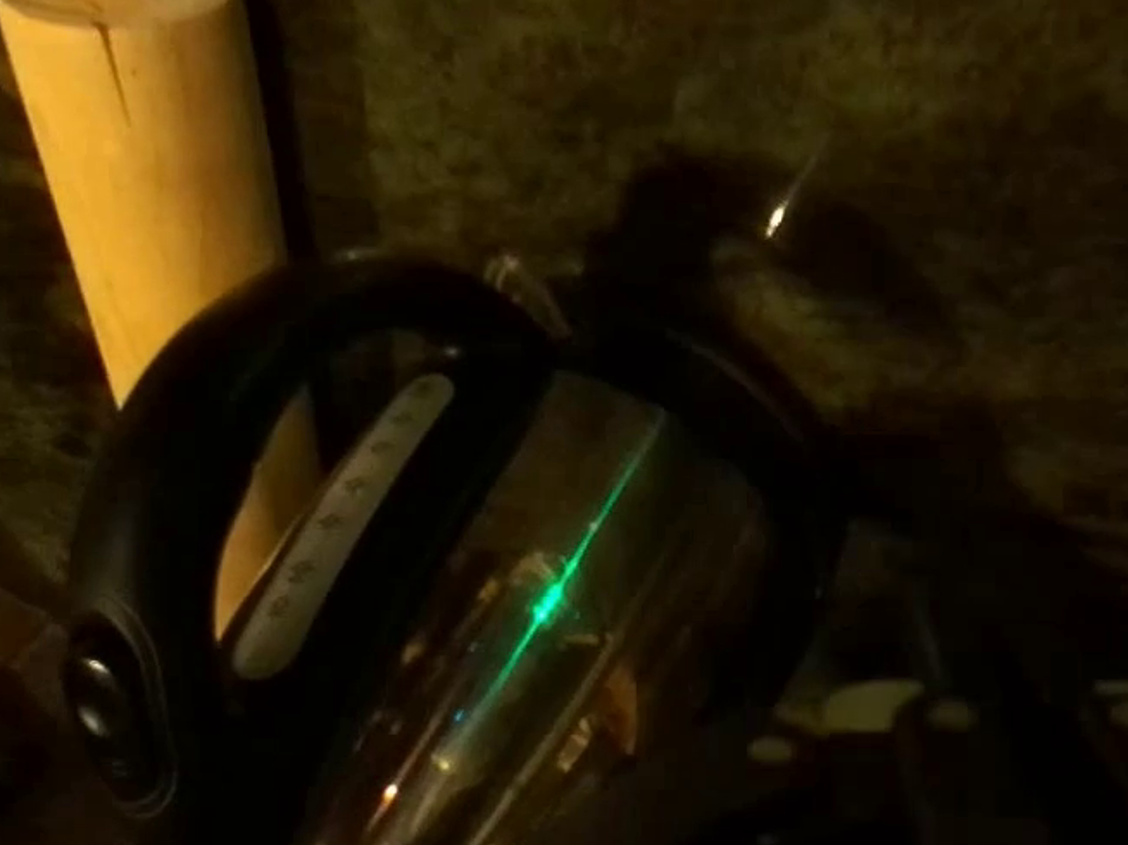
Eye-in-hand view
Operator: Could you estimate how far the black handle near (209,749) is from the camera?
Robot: ~260 millimetres
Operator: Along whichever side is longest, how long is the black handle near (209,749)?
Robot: ~135 millimetres
